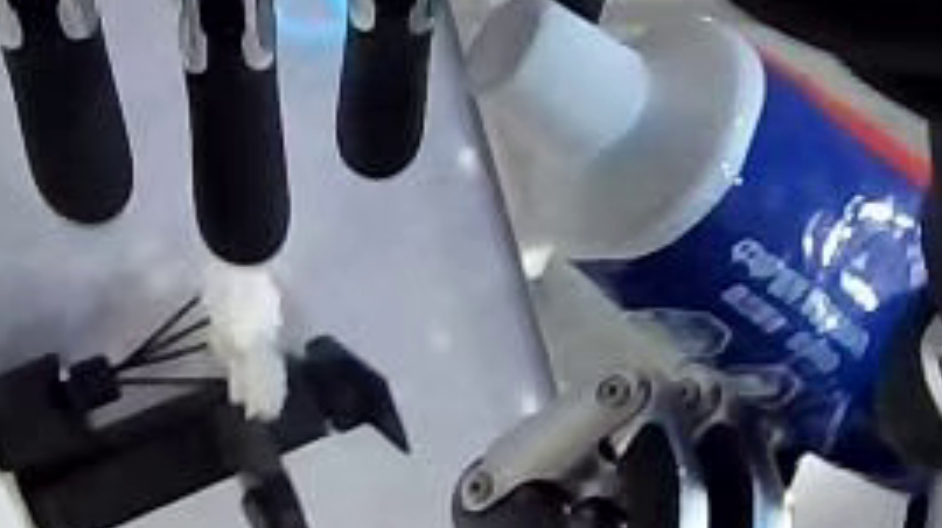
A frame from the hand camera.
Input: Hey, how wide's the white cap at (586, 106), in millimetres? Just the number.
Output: 26
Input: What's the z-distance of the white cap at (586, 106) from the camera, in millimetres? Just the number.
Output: 152
